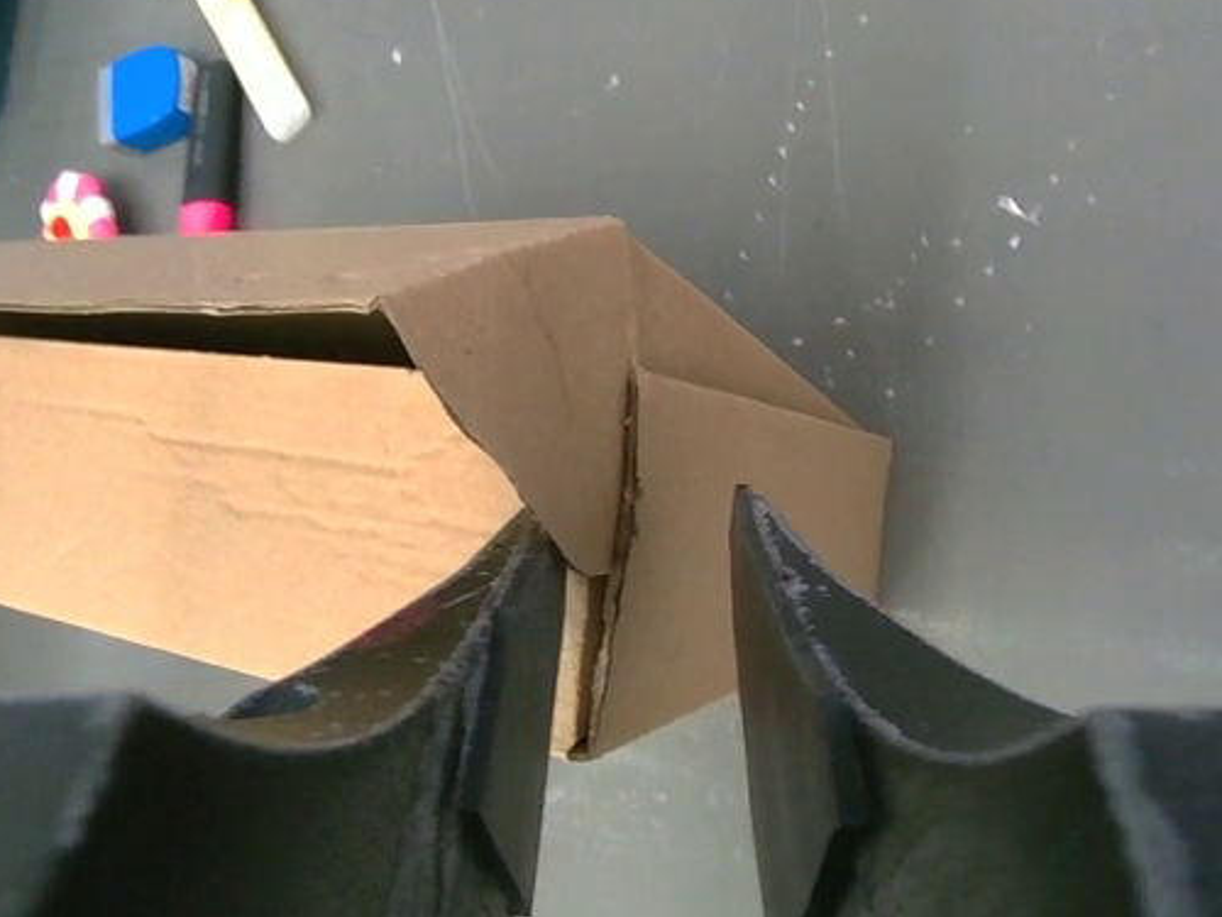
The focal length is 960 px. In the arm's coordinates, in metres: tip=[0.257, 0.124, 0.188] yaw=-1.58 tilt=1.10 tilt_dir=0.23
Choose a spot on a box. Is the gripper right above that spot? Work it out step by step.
Box: at (216, 448)
Where the gripper would land: (678, 514)
Error right in the image ~ -0.090 m
Error up in the image ~ 0.013 m
Image right, in the arm's axes = (cos(yaw), sin(yaw)) = (cos(-1.58), sin(-1.58)) = (-0.009, -1.000)
Image up, in the arm's axes = (-sin(yaw), cos(yaw)) = (1.000, -0.009)
Move = error right * image right + error up * image up = -0.090 * (-0.009, -1.000) + 0.013 * (1.000, -0.009) = (0.014, 0.090) m
Goal = tip + move = (0.257, 0.124) + (0.014, 0.090) = (0.271, 0.214) m
Distance to move = sqrt(0.014**2 + 0.090**2) = 0.091 m
Lined up (within 0.02 m)? 0.091 >= 0.02, so no
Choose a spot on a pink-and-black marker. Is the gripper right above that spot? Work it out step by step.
Pink-and-black marker: at (211, 201)
Where the gripper would land: (678, 514)
Error right in the image ~ -0.305 m
Error up in the image ~ 0.152 m
Image right, in the arm's axes = (cos(yaw), sin(yaw)) = (cos(-1.58), sin(-1.58)) = (-0.009, -1.000)
Image up, in the arm's axes = (-sin(yaw), cos(yaw)) = (1.000, -0.009)
Move = error right * image right + error up * image up = -0.305 * (-0.009, -1.000) + 0.152 * (1.000, -0.009) = (0.155, 0.304) m
Goal = tip + move = (0.257, 0.124) + (0.155, 0.304) = (0.412, 0.428) m
Distance to move = sqrt(0.155**2 + 0.304**2) = 0.341 m
Lined up (within 0.02 m)? 0.341 >= 0.02, so no
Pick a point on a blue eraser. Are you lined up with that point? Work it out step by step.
Blue eraser: at (145, 86)
Where the gripper would land: (678, 514)
Error right in the image ~ -0.349 m
Error up in the image ~ 0.215 m
Image right, in the arm's axes = (cos(yaw), sin(yaw)) = (cos(-1.58), sin(-1.58)) = (-0.009, -1.000)
Image up, in the arm's axes = (-sin(yaw), cos(yaw)) = (1.000, -0.009)
Move = error right * image right + error up * image up = -0.349 * (-0.009, -1.000) + 0.215 * (1.000, -0.009) = (0.218, 0.347) m
Goal = tip + move = (0.257, 0.124) + (0.218, 0.347) = (0.475, 0.471) m
Distance to move = sqrt(0.218**2 + 0.347**2) = 0.410 m
Lined up (within 0.02 m)? 0.410 >= 0.02, so no
